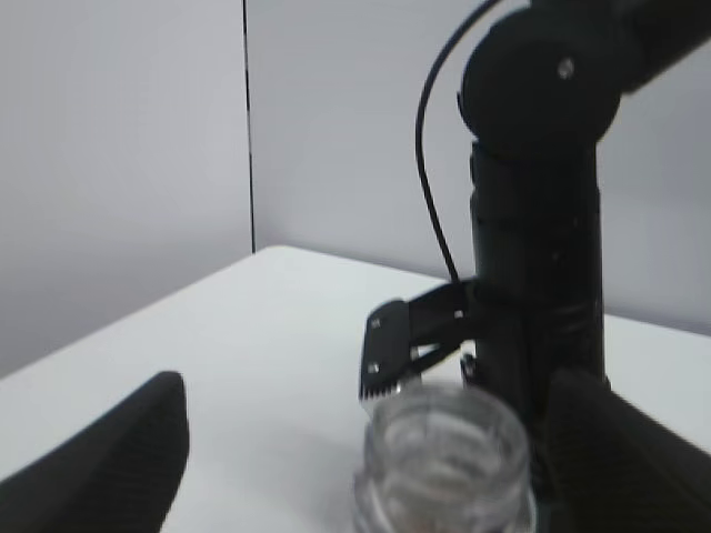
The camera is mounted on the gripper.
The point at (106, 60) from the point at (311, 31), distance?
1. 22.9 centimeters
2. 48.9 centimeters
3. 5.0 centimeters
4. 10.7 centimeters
1.
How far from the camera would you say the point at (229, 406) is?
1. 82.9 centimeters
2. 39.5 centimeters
2.
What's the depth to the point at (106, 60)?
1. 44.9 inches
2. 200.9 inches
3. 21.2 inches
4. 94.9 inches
3.
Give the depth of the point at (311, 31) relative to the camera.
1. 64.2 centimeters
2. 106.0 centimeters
1.
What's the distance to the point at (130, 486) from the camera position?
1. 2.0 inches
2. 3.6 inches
2.
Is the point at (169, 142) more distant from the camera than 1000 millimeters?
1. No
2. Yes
1.
